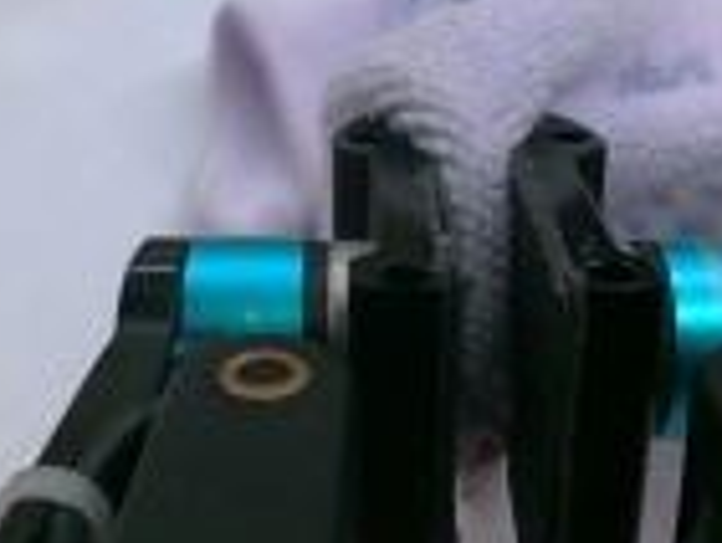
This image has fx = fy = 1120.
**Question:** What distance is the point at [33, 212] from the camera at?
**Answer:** Roughly 10.3 in.

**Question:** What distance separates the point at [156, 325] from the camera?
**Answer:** Roughly 3.3 in.

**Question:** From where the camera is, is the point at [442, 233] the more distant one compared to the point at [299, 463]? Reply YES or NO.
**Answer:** YES.

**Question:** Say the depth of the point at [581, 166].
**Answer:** Roughly 3.8 in.

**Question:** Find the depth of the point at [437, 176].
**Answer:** Roughly 3.8 in.

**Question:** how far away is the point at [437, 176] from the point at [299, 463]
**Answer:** Roughly 1.5 in.

